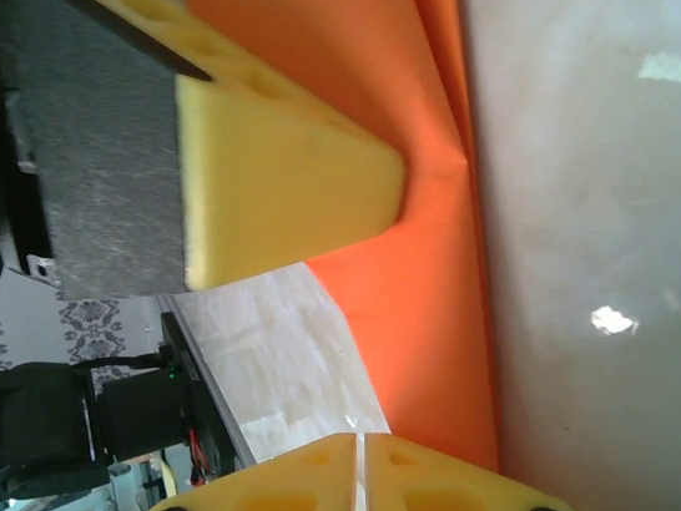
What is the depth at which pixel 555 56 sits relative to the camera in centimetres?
7.2

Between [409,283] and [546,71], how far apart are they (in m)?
0.041

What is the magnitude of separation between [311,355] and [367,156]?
0.110 meters

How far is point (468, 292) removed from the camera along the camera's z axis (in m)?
0.086

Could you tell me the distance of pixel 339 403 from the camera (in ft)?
0.516

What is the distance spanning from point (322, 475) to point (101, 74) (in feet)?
0.208

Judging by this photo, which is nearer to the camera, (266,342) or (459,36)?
(459,36)

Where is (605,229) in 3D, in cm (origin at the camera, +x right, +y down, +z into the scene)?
(3.8, -0.4, 6.8)

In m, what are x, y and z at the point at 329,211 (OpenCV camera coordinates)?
(-0.002, -0.007, 0.077)

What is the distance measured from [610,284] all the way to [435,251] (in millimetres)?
28

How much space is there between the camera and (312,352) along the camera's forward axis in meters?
0.172

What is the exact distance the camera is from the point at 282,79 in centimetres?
8.3

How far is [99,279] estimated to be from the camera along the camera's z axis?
8.2 cm

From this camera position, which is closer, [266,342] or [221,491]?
[221,491]

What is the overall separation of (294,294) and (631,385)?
0.125 metres

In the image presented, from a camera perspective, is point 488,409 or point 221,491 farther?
point 488,409

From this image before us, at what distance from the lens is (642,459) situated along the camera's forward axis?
0.221 feet

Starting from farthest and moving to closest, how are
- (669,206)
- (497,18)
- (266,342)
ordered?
(266,342)
(497,18)
(669,206)

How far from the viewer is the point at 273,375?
21.6 cm

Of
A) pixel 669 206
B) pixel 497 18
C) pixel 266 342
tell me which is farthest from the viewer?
pixel 266 342

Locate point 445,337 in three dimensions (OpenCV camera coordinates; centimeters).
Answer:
(1.9, 1.5, 9.0)

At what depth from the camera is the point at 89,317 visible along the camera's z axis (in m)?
0.637

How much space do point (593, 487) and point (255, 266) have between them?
0.065 meters
